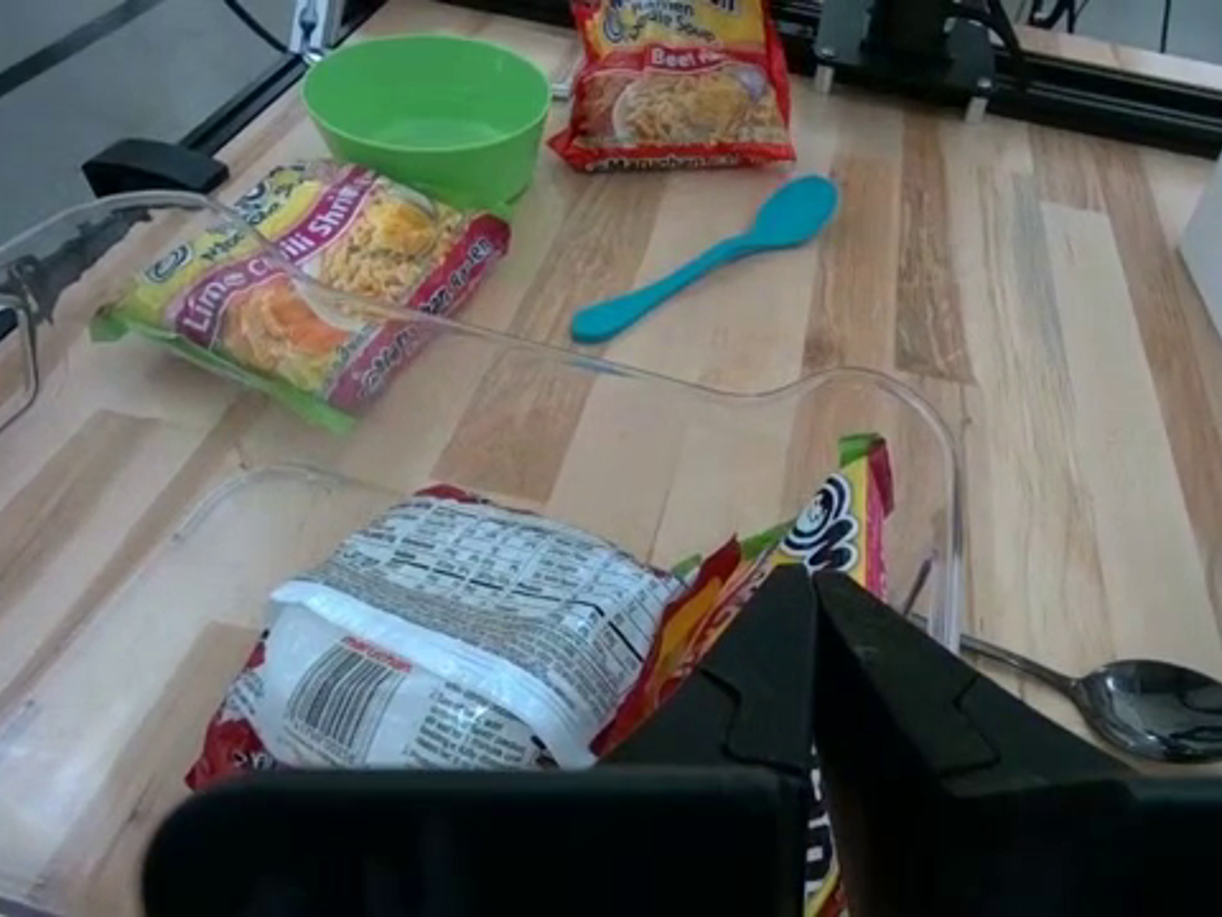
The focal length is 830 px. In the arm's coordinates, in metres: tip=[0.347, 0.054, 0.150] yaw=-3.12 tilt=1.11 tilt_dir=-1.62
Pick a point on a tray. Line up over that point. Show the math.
Tray: pixel (133, 495)
Going straight down, the gripper lands: below the image
Gap right in the image ≈ -0.205 m
Gap up in the image ≈ 0.128 m
Image right, in the arm's axes = (cos(yaw), sin(yaw)) = (cos(-3.12), sin(-3.12)) = (-1.000, -0.022)
Image up, in the arm's axes = (-sin(yaw), cos(yaw)) = (0.022, -1.000)
Move = gap right * image right + gap up * image up = -0.205 * (-1.000, -0.022) + 0.128 * (0.022, -1.000) = (0.208, -0.123) m
Target = tip + move = (0.347, 0.054) + (0.208, -0.123) = (0.555, -0.069) m
Distance to move = sqrt(0.208^2 + (-0.123)^2) = 0.242 m
Lined up before the move (within 0.02 m)? 0.242 >= 0.02, so no
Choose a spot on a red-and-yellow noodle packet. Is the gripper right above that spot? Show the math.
Red-and-yellow noodle packet: pixel (681, 105)
Going straight down, the gripper lands: below the image
Gap right in the image ≈ -0.027 m
Gap up in the image ≈ 0.390 m
Image right, in the arm's axes = (cos(yaw), sin(yaw)) = (cos(-3.12), sin(-3.12)) = (-1.000, -0.022)
Image up, in the arm's axes = (-sin(yaw), cos(yaw)) = (0.022, -1.000)
Move = gap right * image right + gap up * image up = -0.027 * (-1.000, -0.022) + 0.390 * (0.022, -1.000) = (0.036, -0.389) m
Target = tip + move = (0.347, 0.054) + (0.036, -0.389) = (0.383, -0.335) m
Distance to move = sqrt(0.036^2 + (-0.389)^2) = 0.391 m
Lined up (within 0.02 m)? 0.391 >= 0.02, so no
